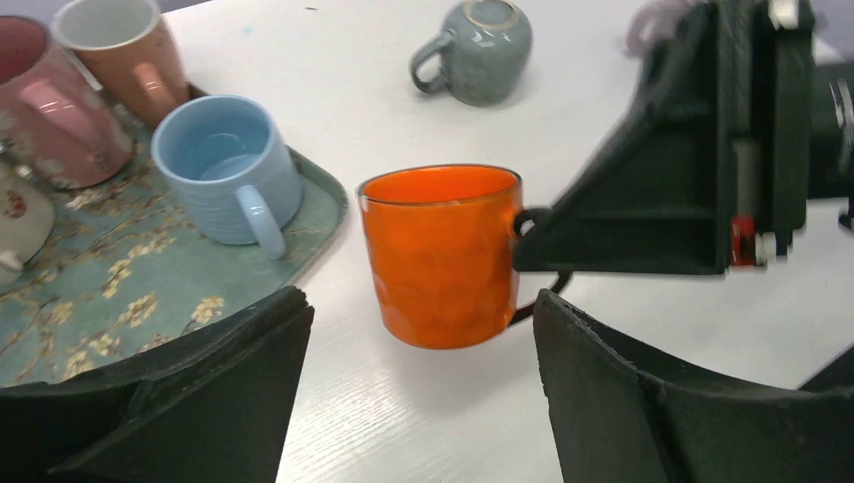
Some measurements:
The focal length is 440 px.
From the camera's view, would pushing the pink mug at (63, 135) on its right side make it slide toward the handle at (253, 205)? Answer in JSON.
Answer:
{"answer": "no"}
If the pink mug tows the handle behind it, which way is the pair heading in the image, right or left? Answer in JSON.
Answer:
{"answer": "left"}
